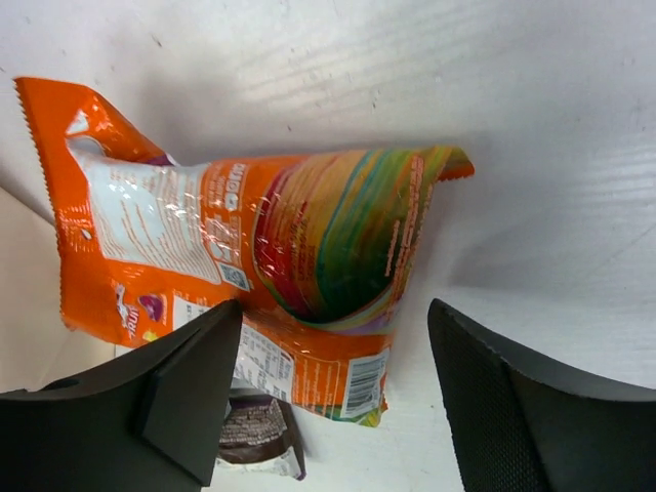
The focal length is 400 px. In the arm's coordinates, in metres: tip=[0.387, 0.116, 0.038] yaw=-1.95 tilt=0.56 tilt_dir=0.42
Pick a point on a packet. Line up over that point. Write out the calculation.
Packet: pixel (305, 238)
Going straight down, the gripper lands at: (332, 300)
Gap right in the image ≈ -0.003 m
Gap up in the image ≈ 0.031 m
Image right, in the arm's axes = (cos(yaw), sin(yaw)) = (cos(-1.95), sin(-1.95)) = (-0.370, -0.929)
Image up, in the arm's axes = (-sin(yaw), cos(yaw)) = (0.929, -0.370)
Move = gap right × image right + gap up × image up = -0.003 × (-0.370, -0.929) + 0.031 × (0.929, -0.370) = (0.030, -0.009) m
Goal = tip + move = (0.387, 0.116) + (0.030, -0.009) = (0.417, 0.107) m
Length of the move = √(0.030² + (-0.009)²) = 0.031 m
Lined up to begin with (within 0.02 m)? 0.031 ≥ 0.02, so no
